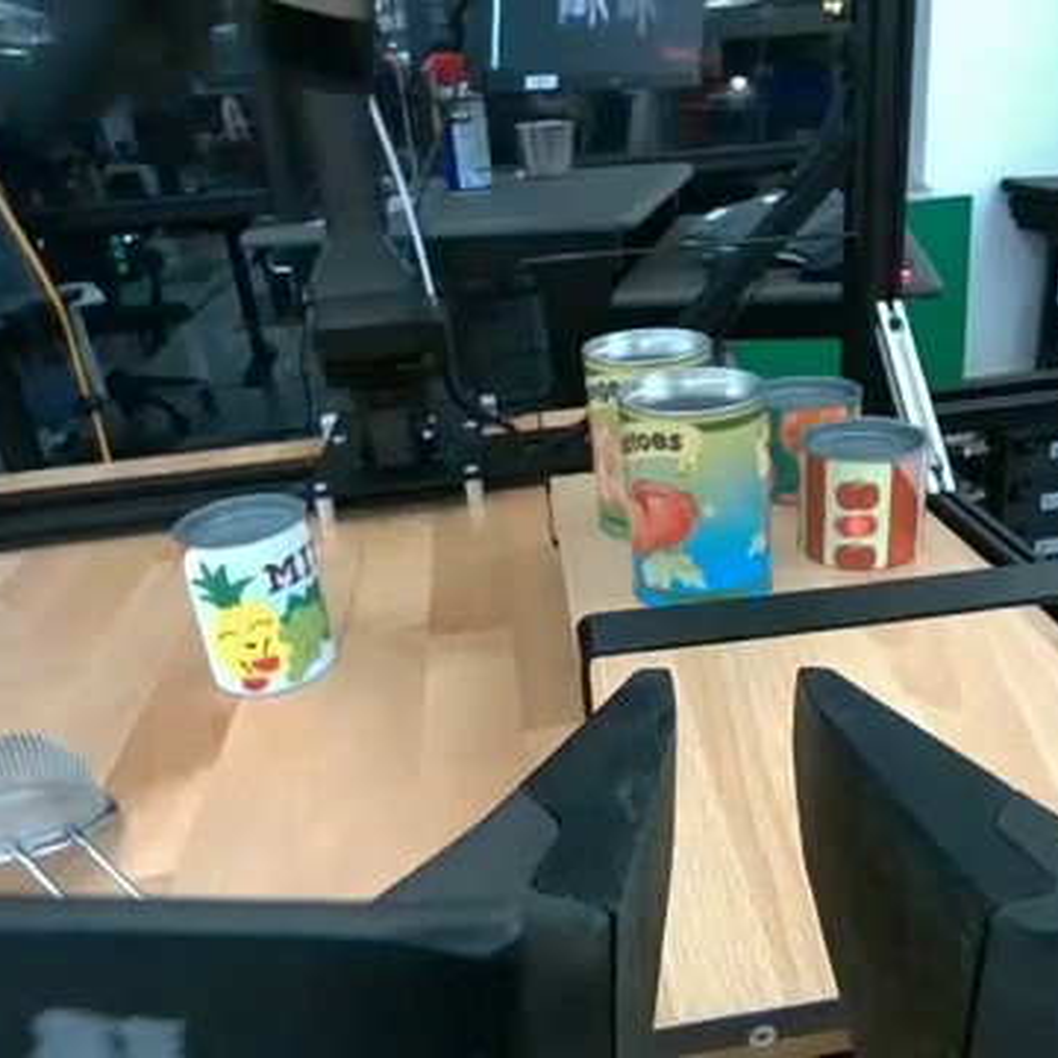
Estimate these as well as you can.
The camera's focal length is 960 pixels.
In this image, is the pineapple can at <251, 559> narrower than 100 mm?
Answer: yes
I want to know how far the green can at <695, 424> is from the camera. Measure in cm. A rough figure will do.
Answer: About 40 cm.
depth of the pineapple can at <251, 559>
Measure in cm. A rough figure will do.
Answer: About 45 cm.
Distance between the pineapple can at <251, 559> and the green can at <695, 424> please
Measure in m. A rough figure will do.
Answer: Roughly 0.22 m.
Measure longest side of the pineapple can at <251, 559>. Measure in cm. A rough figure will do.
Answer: It comes to about 10 cm.
